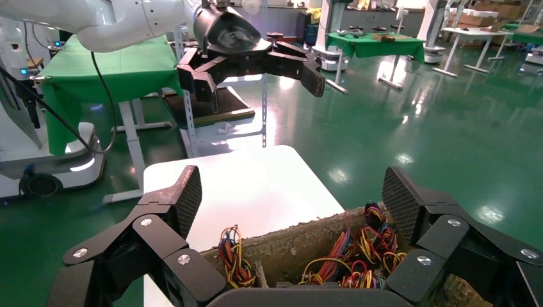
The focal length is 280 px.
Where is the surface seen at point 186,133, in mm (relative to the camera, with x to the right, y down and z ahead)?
(-716, -185, 2284)

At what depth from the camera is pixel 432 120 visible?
303.1cm

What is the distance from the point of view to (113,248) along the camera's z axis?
0.301 feet

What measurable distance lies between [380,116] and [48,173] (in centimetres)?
295.2

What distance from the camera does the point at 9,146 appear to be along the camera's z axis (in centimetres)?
154.9

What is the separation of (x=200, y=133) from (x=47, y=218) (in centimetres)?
102.4

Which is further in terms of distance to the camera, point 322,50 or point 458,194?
point 322,50

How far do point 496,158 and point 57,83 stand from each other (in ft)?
10.558

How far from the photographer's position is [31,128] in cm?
157.2

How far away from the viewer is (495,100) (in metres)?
3.621

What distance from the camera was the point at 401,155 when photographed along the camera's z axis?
244.1cm

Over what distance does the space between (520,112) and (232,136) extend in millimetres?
3480

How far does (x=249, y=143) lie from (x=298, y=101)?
1.401 meters

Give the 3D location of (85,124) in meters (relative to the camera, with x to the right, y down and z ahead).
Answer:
(-1.295, -0.222, 1.907)

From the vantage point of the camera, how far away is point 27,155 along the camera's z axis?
1.607 m

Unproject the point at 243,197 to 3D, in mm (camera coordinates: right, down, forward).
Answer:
(-95, 127, 870)

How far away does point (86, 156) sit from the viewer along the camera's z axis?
175.8 centimetres

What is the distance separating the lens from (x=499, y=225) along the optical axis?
177.7 centimetres

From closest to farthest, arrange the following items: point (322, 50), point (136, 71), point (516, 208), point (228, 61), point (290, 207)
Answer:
point (228, 61)
point (290, 207)
point (136, 71)
point (516, 208)
point (322, 50)

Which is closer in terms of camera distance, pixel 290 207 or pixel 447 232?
pixel 447 232

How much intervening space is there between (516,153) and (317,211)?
2.665 metres

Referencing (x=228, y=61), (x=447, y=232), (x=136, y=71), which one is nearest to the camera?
(x=447, y=232)

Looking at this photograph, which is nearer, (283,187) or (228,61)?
(228,61)
